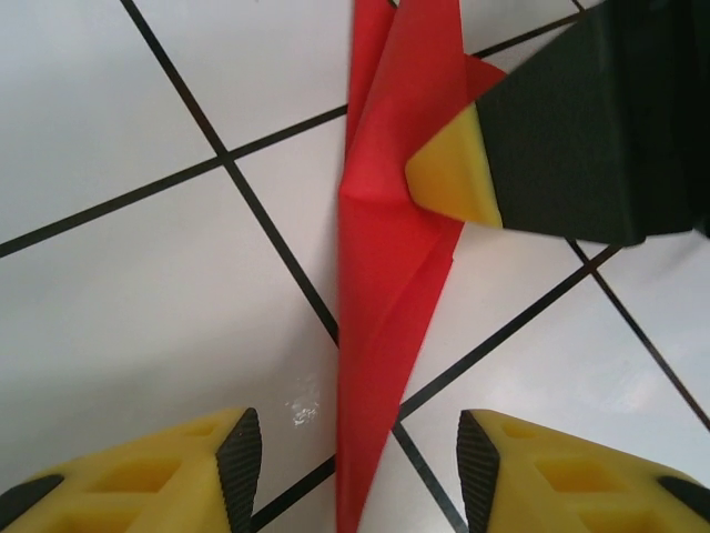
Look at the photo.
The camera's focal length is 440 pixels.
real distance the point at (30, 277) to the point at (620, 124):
0.159 meters
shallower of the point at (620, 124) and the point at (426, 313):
the point at (620, 124)
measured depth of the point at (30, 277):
0.121 meters
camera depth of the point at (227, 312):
0.131 meters
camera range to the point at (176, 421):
0.119 meters
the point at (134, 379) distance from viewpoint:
0.119 meters
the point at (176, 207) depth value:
0.137 meters
